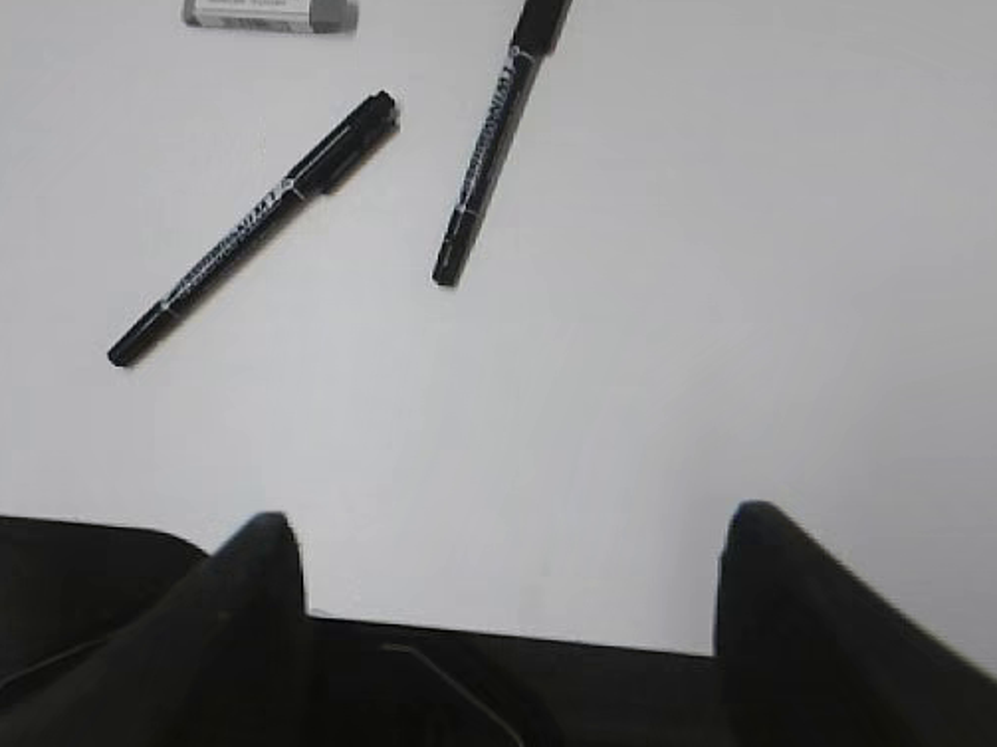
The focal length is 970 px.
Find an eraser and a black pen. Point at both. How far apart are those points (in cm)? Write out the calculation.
Eraser: at (266, 6), depth ≈ 36.3 cm
Black pen: at (371, 121), depth ≈ 35.4 cm
Offset in the image plane ≈ 6.0 cm
Depth offset = 36.3 - 35.4 = 0.9 cm
Total distance = √(offset in the image plane² + depth offset²) = √(6.0² + 0.9²) = 6.1 cm
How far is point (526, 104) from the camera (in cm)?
35.9
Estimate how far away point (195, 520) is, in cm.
34.3
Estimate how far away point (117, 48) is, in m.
0.375
